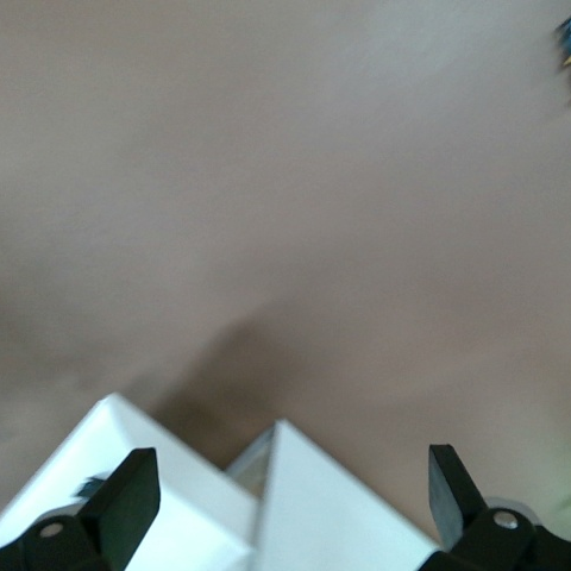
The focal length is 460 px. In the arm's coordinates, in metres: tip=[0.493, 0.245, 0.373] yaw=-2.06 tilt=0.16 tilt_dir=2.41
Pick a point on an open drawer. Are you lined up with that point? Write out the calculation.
Open drawer: at (286, 499)
Where the gripper would land: (323, 252)
Error right in the picture ~ -0.036 m
Error up in the picture ~ -0.220 m
Picture right, in the arm's axes = (cos(yaw), sin(yaw)) = (cos(-2.06), sin(-2.06)) = (-0.470, -0.883)
Picture up, in the arm's axes = (-sin(yaw), cos(yaw)) = (0.883, -0.470)
Move = error right * picture right + error up * picture up = -0.036 * (-0.470, -0.883) + (-0.220) * (0.883, -0.470) = (-0.177, 0.135) m
New position = tip + move = (0.493, 0.245) + (-0.177, 0.135) = (0.316, 0.380) m
Length of the move = sqrt((-0.177)**2 + 0.135**2) = 0.223 m
Lined up (within 0.02 m)? 0.223 >= 0.02, so no
